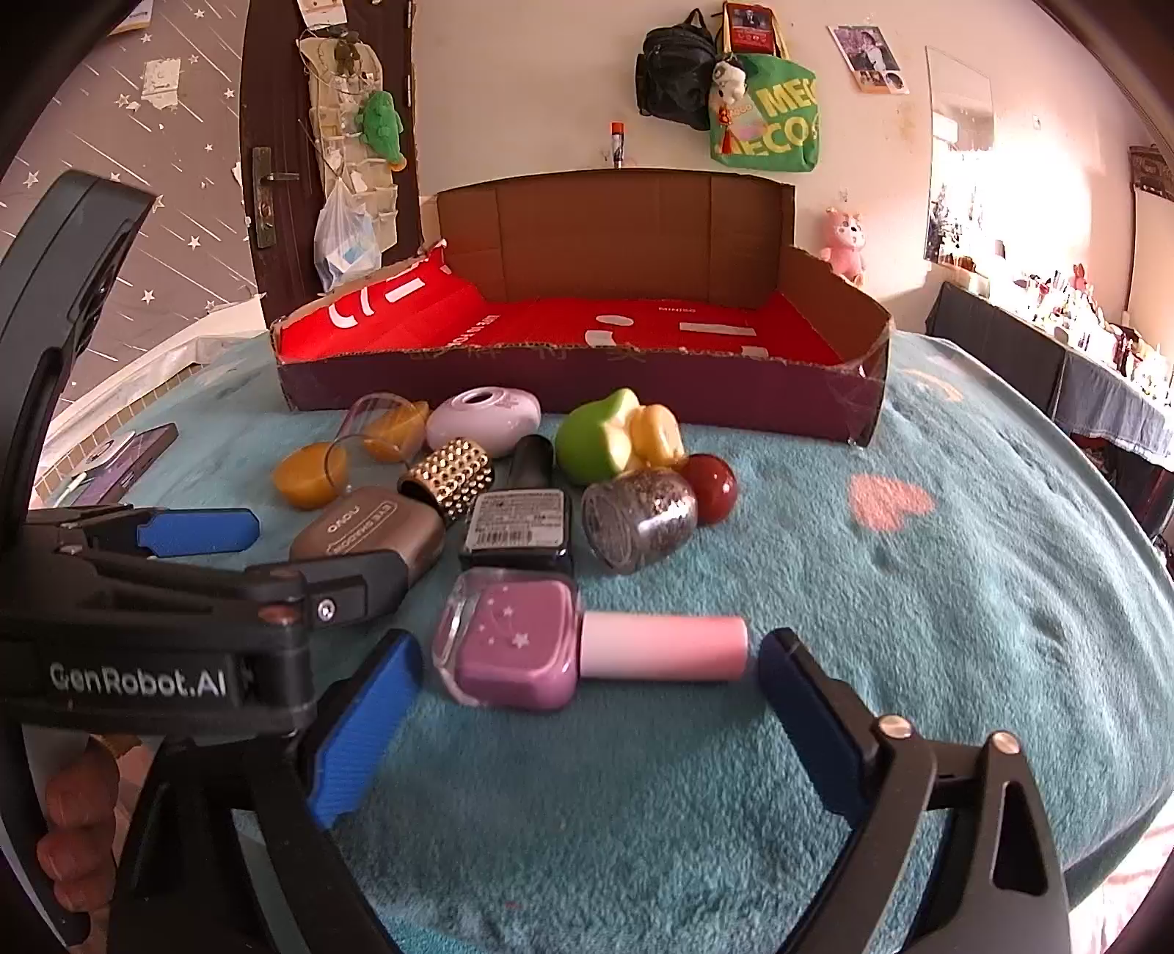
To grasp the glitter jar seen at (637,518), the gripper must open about 3.7 centimeters.
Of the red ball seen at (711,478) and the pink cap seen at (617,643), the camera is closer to the pink cap.
